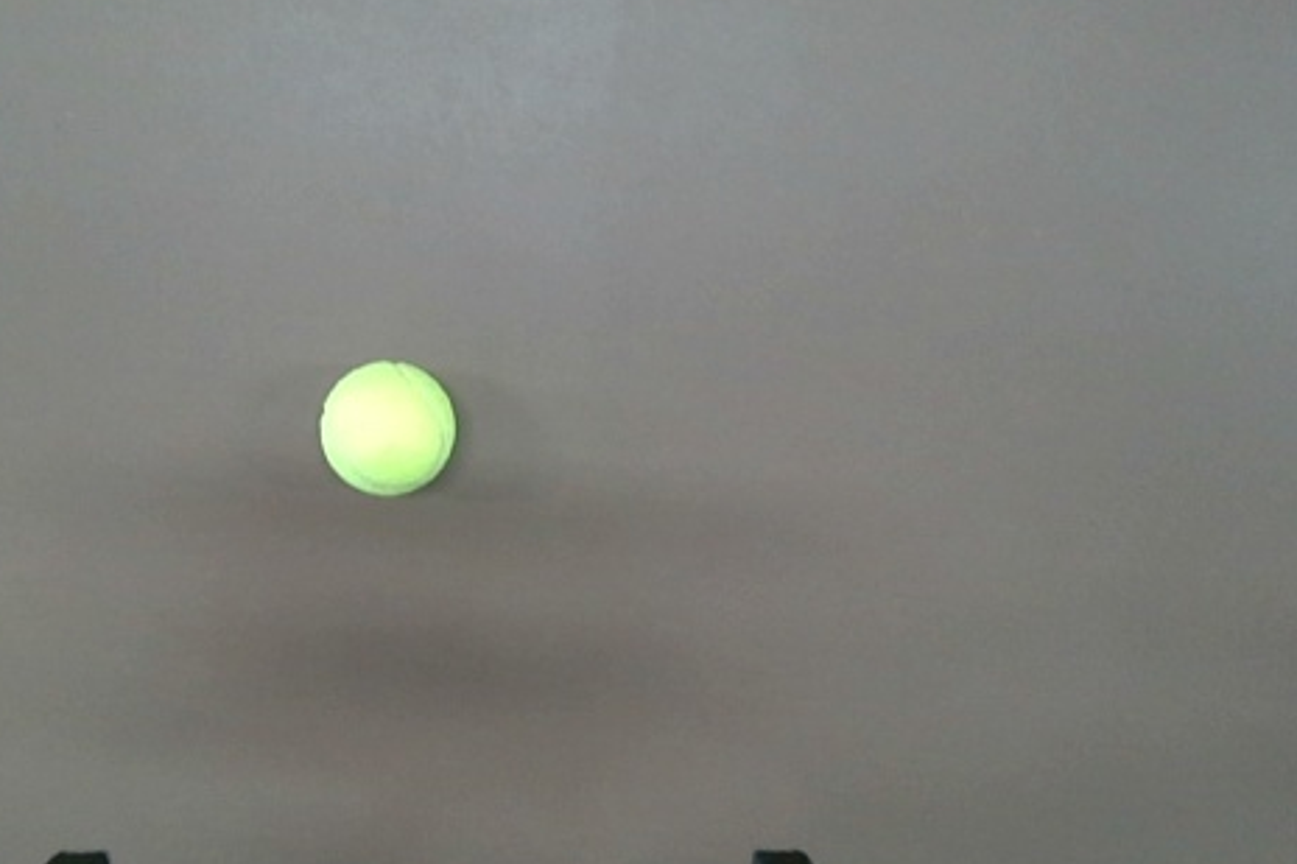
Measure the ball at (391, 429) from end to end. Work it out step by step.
Real size ≈ 6.7 cm
Edge pixels: (320, 429), (457, 429)
Size in the image = 457 − 320 = 137 px
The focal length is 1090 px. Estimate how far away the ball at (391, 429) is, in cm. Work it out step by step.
Depth = focal length × real size ÷ size in the image = 1090 × 6.7 ÷ 137 = 53.3 cm
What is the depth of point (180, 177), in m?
0.547
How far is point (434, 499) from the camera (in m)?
0.582
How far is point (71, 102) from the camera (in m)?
0.539
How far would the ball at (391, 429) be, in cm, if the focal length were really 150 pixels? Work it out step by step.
Depth = focal length × real size ÷ size in the image = 150 × 6.7 ÷ 137 = 7.3 cm
